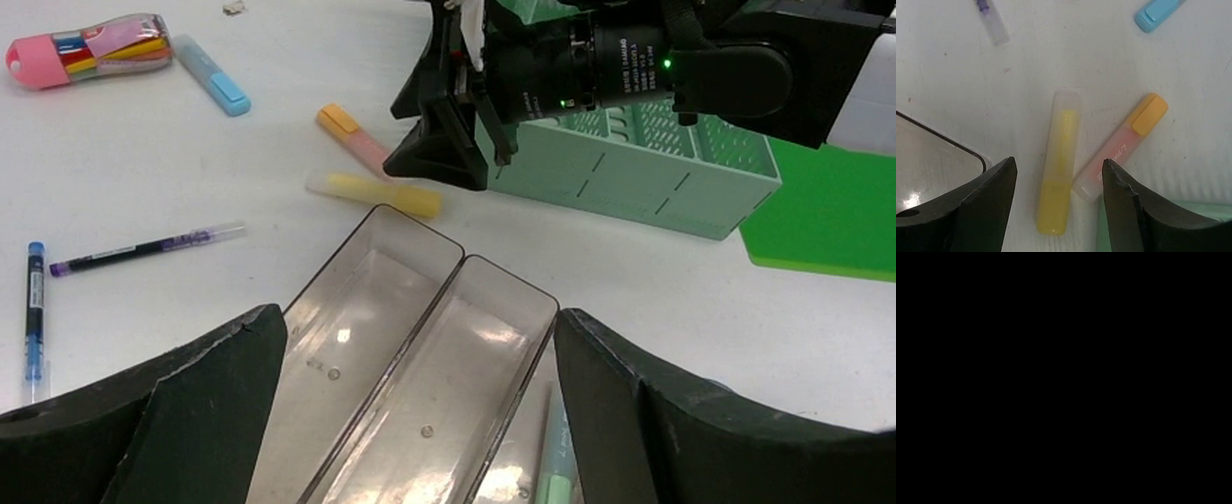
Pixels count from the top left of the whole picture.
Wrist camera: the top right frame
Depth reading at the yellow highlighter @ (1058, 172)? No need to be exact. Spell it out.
Twenty-two centimetres.

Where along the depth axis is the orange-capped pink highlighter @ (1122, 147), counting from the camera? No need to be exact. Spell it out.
Twenty-three centimetres.

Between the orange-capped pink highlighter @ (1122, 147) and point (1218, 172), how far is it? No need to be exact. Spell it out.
Eleven centimetres.

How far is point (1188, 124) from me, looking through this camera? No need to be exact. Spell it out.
Twenty-seven centimetres.

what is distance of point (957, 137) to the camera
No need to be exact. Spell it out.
Twenty-two centimetres.

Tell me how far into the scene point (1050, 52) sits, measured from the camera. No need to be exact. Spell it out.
Twenty-five centimetres.

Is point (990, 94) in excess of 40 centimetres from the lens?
No.

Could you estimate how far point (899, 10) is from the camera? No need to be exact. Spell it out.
Twenty-three centimetres.

